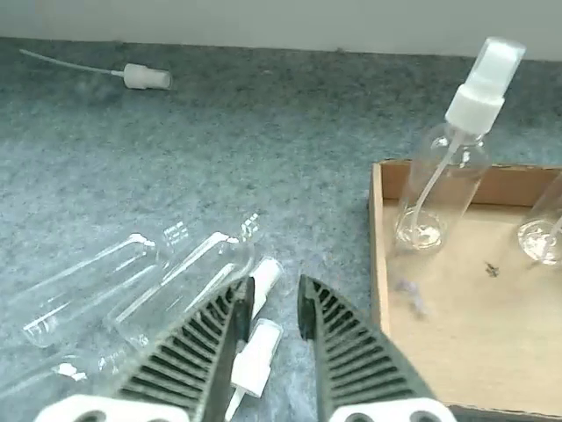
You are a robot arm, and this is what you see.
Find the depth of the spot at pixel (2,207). approximately 31.8cm
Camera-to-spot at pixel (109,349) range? approximately 25.1cm
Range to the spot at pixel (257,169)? approximately 33.2cm
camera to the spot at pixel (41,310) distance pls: approximately 26.7cm
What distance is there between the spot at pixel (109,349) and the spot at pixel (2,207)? approximately 16.3cm
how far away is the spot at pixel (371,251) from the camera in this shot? approximately 27.0cm
